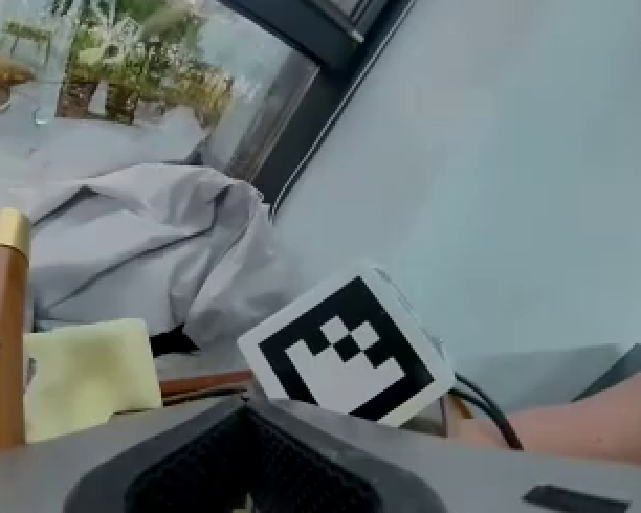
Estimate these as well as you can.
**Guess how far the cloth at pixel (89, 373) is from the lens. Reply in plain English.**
The cloth at pixel (89, 373) lies at roughly 0.152 m from the camera.

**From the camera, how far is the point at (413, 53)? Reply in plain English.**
Relative to the camera, the point at (413, 53) sits at a depth of 0.562 m.

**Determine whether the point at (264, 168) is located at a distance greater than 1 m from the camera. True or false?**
false

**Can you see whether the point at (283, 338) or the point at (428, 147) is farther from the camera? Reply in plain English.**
Looking at the point at (283, 338) and the point at (428, 147), the one further back is the point at (428, 147).

